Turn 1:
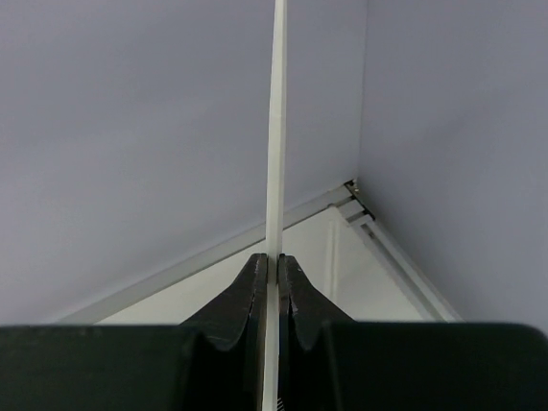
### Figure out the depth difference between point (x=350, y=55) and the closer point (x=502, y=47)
0.137 metres

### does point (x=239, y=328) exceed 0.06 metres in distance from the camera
yes

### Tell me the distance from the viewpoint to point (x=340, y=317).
0.084 metres

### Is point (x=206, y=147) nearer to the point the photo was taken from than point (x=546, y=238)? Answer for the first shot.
no

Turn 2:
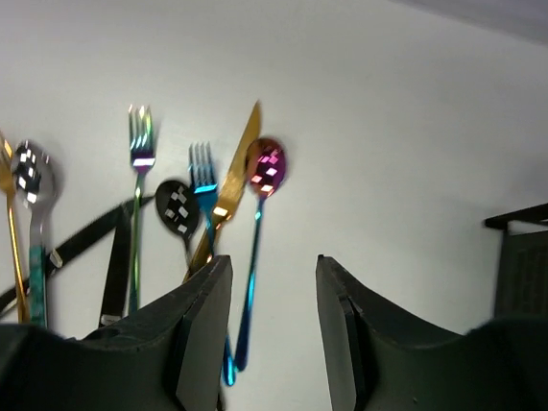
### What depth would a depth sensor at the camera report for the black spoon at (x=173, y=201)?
0.335 metres

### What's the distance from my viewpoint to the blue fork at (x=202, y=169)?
0.354 metres

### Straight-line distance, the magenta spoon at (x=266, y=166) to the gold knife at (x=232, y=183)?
0.039 metres

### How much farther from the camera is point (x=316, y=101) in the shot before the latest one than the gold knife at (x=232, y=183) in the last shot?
0.057 metres

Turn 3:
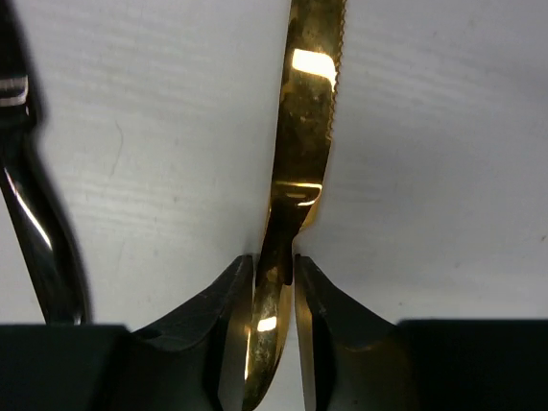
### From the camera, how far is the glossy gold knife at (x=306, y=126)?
0.128 metres

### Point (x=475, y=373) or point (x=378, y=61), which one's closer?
point (x=475, y=373)

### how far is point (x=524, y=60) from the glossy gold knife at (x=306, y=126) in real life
0.075 metres

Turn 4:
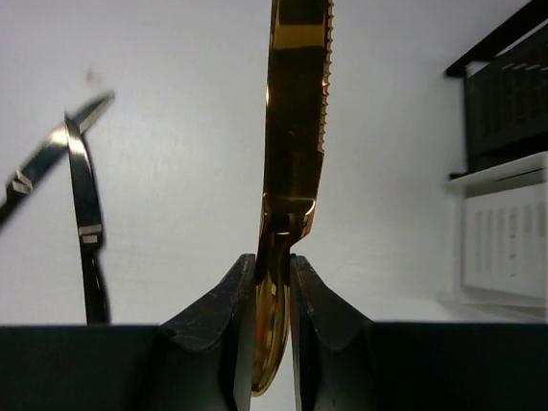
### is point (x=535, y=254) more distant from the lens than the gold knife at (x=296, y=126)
yes

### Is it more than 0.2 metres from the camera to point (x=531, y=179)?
yes

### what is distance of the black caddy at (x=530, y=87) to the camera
0.267 metres

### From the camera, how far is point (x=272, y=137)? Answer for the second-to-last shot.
0.130 metres

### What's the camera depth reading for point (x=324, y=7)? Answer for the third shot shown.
0.114 metres

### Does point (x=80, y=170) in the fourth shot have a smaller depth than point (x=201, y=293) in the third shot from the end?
no

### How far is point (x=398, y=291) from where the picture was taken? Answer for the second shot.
0.336 metres

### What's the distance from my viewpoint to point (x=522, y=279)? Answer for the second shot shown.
0.289 metres

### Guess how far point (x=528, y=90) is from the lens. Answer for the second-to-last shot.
0.128 metres

